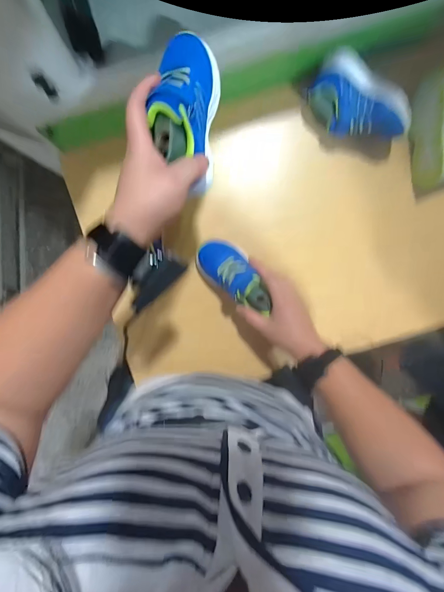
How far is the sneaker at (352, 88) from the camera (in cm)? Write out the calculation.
Edges: (306, 100), (408, 100)
True size across the line of sight: about 15.9 cm
Size in the image = 408 - 306 = 102 px
Focal length: about 290 px
Depth = focal length * true size / size in the image = 290 * 15.9 / 102 = 45.2 cm
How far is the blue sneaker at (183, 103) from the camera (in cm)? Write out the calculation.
Edges: (207, 44), (192, 194)
True size across the line of sight: about 16.1 cm
Size in the image = sqrt((207 - 192)^2 + (194 - 44)^2) = 151 px
Depth = focal length * true size / size in the image = 290 * 16.1 / 151 = 30.9 cm
